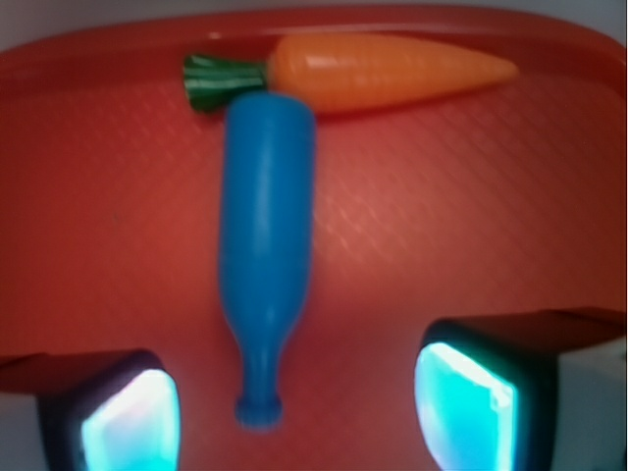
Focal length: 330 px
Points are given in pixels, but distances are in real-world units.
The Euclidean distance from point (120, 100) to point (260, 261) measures 4.3 inches.
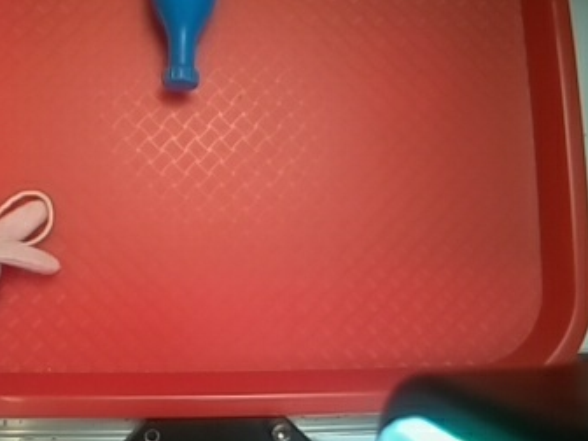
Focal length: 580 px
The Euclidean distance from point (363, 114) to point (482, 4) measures 3.7 inches.
